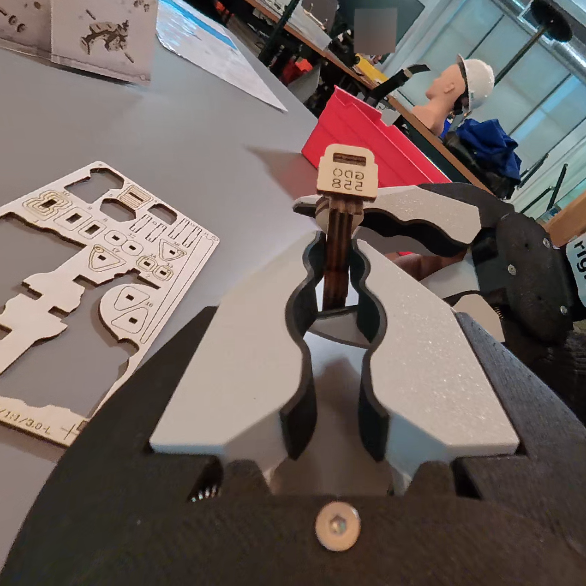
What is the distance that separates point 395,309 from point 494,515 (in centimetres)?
5.1

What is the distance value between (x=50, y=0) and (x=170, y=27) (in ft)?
1.062

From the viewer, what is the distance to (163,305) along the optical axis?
210 mm

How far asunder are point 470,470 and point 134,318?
6.76 inches

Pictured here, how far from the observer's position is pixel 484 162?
5.112ft

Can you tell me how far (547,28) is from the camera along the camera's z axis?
8.239 feet

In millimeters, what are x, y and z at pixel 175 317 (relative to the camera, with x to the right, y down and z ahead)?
(-61, 12, 213)

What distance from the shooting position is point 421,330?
85mm

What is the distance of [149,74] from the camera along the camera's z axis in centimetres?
36.5

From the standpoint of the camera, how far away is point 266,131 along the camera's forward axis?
0.511 m

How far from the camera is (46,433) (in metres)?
0.144

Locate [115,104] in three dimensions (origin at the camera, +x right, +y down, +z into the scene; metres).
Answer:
(-0.143, -0.157, 0.323)

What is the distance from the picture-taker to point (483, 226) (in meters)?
0.184

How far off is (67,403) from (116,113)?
0.823ft

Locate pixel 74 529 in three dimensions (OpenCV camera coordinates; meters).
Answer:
(-0.030, 0.033, 0.060)

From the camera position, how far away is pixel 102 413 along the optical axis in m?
0.076
